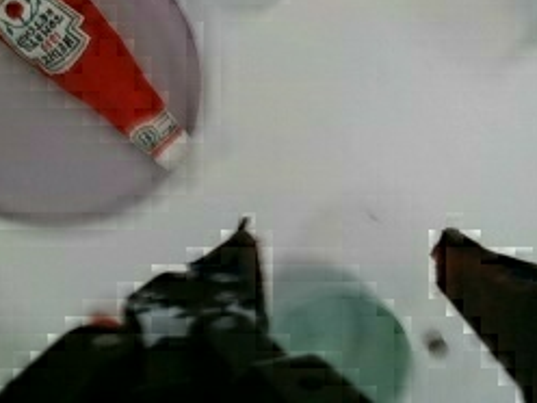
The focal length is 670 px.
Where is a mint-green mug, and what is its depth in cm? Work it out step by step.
Pixel: (343, 332)
Edges: (273, 283), (410, 366)
Span in the image = sqrt((410 - 273)**2 + (366 - 283)**2) = 160 px
Actual span ~ 14.0 cm
Distance from the camera = focal length * actual span / span in the image = 670 * 14.0 / 160 = 58.6 cm
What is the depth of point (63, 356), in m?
0.098
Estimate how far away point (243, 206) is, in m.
0.588
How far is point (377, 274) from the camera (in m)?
0.590
